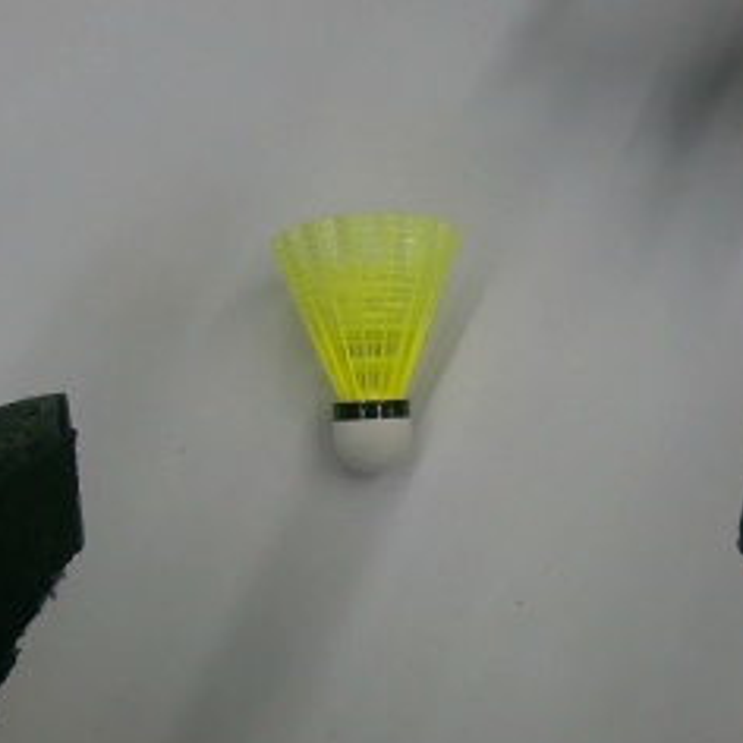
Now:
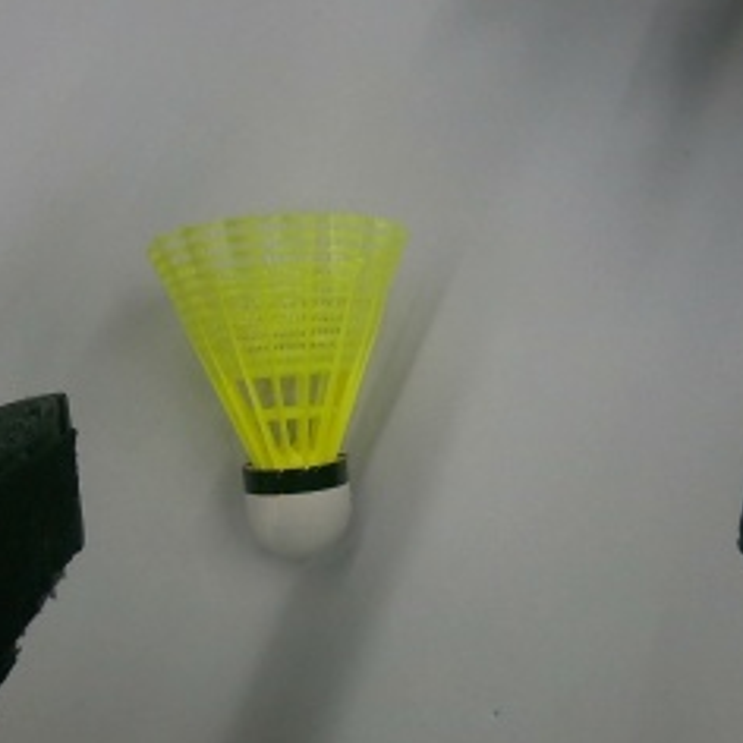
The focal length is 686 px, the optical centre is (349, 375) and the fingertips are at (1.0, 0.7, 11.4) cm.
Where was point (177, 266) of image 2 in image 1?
[295, 252]
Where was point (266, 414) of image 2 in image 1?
[354, 361]
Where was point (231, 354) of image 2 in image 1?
[332, 316]
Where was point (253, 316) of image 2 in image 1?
[349, 287]
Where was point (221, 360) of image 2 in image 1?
[324, 321]
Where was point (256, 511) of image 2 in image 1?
[341, 435]
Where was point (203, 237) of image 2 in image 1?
[317, 230]
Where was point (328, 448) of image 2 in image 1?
[398, 388]
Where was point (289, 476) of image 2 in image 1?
[368, 407]
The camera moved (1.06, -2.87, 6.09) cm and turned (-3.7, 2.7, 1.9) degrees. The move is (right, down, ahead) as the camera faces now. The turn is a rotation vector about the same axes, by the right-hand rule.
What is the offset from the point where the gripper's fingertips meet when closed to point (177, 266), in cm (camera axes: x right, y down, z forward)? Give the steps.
Same point in image 1: (295, 252)
Lens distortion: small
With the camera's turn undone = (295, 252) rotated by (3.7, -2.7, -1.9) degrees = (256, 207)
Disparity in x = 256 - 177 = 79 px
Pixels from centre = 256 - 349 = -93 px
Depth = (focal length × move right - pixels from centre × move ahead) / disparity = (686 × 1.06 - (-93) × 6.09) / 79 = (727.16 - (-566.37)) / 79 = 1293.53 / 79 = 16.4 cm
Right of the camera = (x - centre x) × depth / focal length = (177 - 349) × 16.4 / 686 = -4.1 cm
Down from the camera = (y - centre y) × depth / focal length = (266 - 375) × 16.4 / 686 = -2.6 cm
From the fingertips = (right, down, depth) - fingertips = (-4.1, -2.6, 16.4) - (1.0, 0.7, 11.4) = (-5.1, -3.3, 5.0) cm
Would closing now pinch that exact spot? no
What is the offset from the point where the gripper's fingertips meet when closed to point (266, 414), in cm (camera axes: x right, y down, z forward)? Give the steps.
Same point in image 1: (354, 361)
Lens distortion: small
With the camera's turn undone = (354, 361) rotated by (3.7, -2.7, -1.9) degrees = (320, 317)
Disparity in y = 317 - 414 = -97 px
Pixels from centre = 317 - 375 = -58 px
Depth = (focal length × move down - pixels from centre × move ahead) / disparity = (686 × (-2.87) - (-58) × 6.09) / (-97) = (-1968.82 - (-353.22)) / (-97) = -1615.6 / (-97) = 16.7 cm
Right of the camera = (x - centre x) × depth / focal length = (266 - 349) × 16.7 / 686 = -2.0 cm
Down from the camera = (y - centre y) × depth / focal length = (414 - 375) × 16.7 / 686 = 0.9 cm
From the fingertips = (right, down, depth) - fingertips = (-2.0, 0.9, 16.7) - (1.0, 0.7, 11.4) = (-3.0, 0.2, 5.3) cm
Would closing now pinch that exact spot? no
